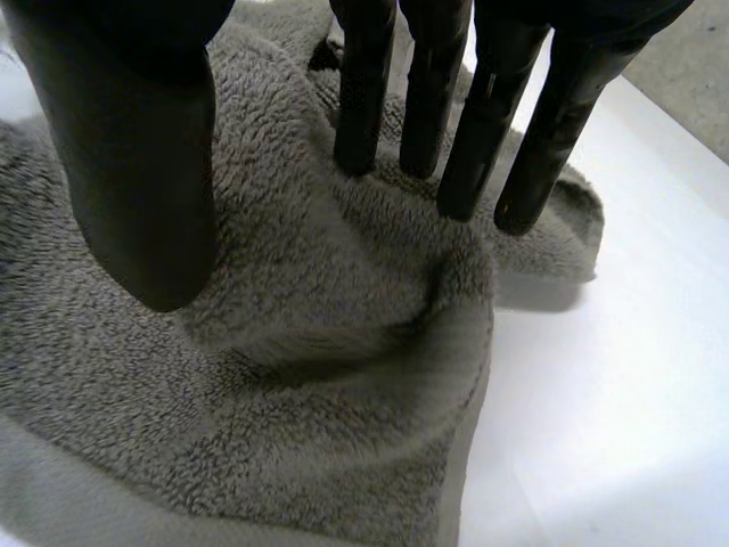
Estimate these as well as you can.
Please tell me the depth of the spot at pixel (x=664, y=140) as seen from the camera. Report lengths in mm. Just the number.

551

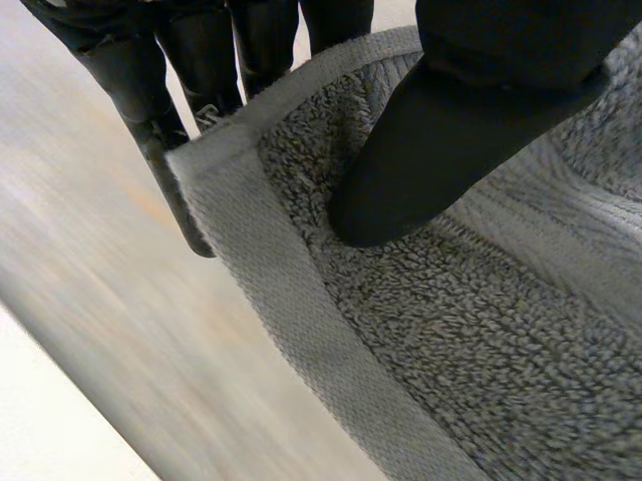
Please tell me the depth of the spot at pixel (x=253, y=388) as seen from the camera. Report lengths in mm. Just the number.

476

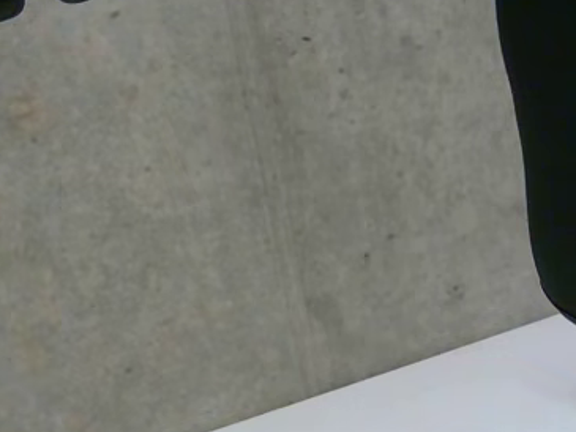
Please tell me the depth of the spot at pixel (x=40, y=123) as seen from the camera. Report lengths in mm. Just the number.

640

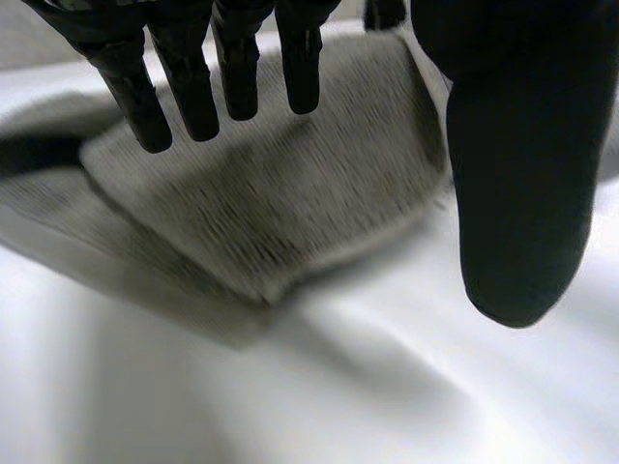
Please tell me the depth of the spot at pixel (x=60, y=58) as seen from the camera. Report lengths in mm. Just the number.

622

